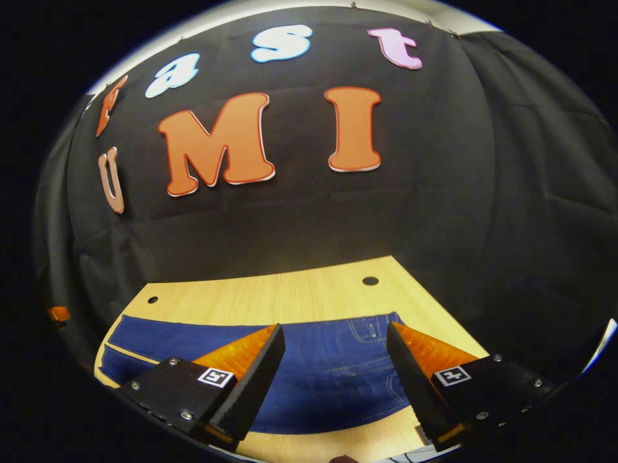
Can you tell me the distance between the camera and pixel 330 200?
604 mm

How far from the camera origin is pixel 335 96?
0.455m

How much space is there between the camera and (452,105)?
461 mm

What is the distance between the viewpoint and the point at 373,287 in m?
0.550

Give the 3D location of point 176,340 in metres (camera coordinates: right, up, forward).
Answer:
(-0.357, -0.310, 0.376)

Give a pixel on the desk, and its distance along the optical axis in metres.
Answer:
(279, 296), 0.573 metres

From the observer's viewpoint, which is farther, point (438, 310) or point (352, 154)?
point (352, 154)

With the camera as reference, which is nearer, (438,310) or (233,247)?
(438,310)

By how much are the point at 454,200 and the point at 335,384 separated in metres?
0.755

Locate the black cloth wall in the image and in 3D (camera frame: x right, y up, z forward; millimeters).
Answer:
(498,212), at (642, 82, 477)

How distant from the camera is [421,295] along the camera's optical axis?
47.0cm

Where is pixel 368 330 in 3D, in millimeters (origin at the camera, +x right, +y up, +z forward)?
(127, -250, 394)

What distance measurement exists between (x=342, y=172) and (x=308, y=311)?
1.462 feet

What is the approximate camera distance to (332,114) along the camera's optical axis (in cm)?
48.2

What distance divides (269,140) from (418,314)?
0.634 metres

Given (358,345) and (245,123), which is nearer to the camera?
(358,345)

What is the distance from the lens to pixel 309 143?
20.40 inches

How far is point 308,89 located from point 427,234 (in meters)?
0.697

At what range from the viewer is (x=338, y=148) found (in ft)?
1.747
